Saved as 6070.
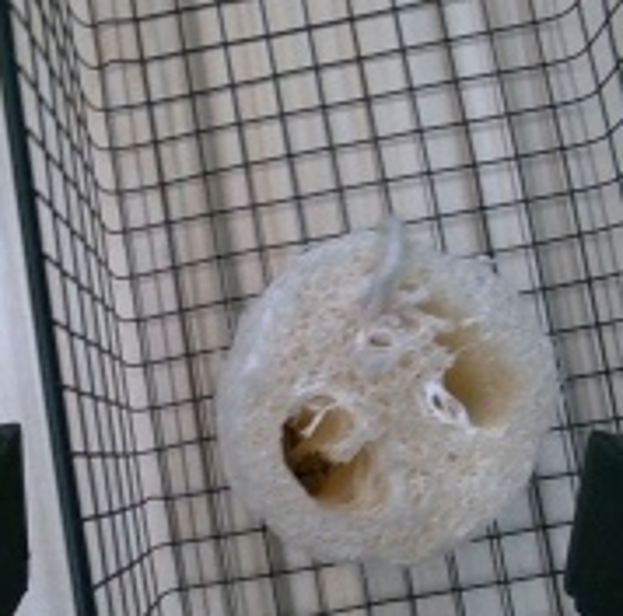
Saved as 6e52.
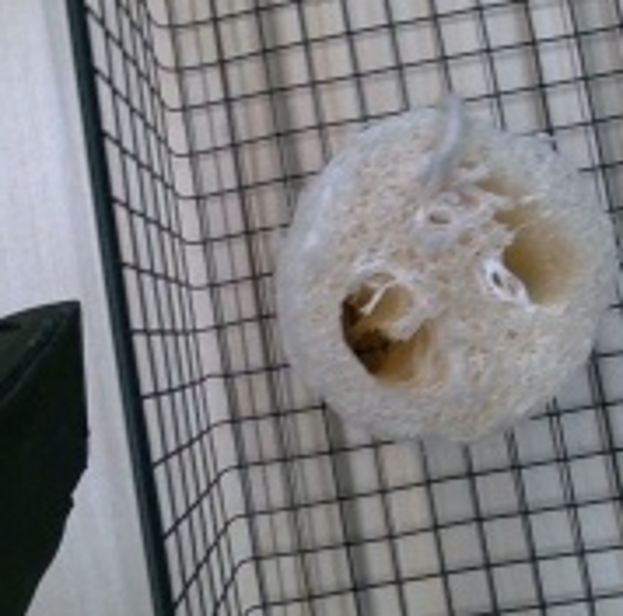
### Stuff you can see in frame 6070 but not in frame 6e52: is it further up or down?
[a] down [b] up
b

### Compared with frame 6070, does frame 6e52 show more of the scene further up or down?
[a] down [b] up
a

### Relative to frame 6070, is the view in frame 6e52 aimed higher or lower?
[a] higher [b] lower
b

